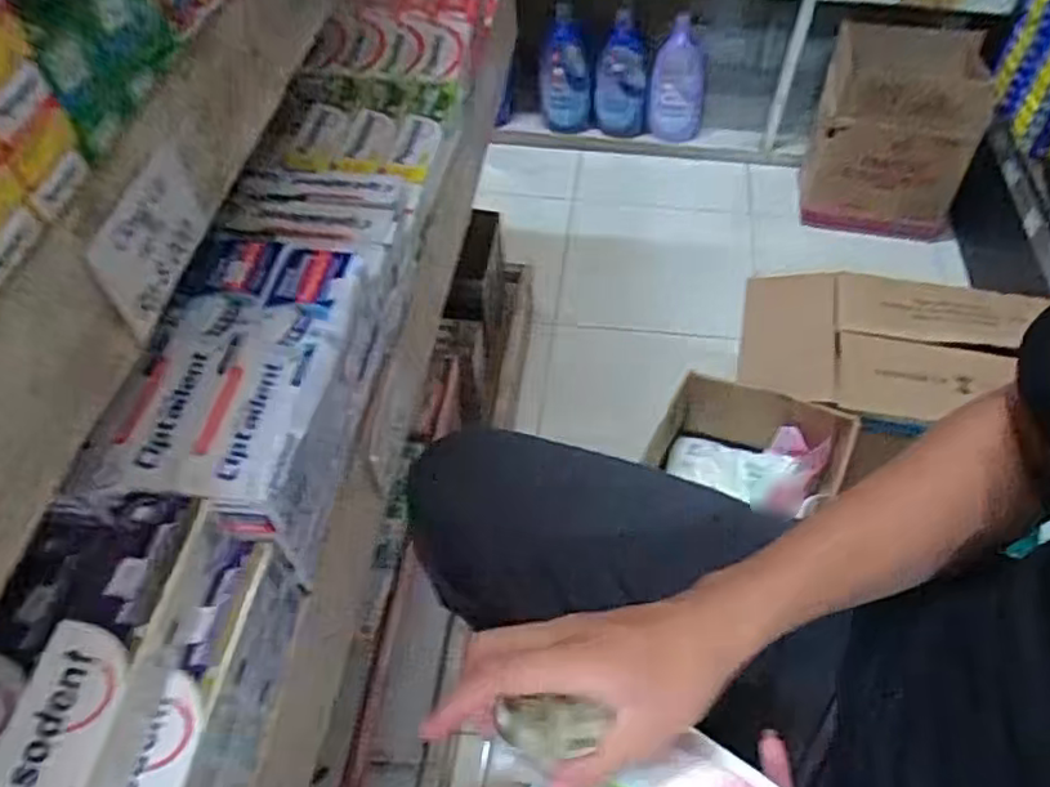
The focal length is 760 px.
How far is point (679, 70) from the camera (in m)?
1.678
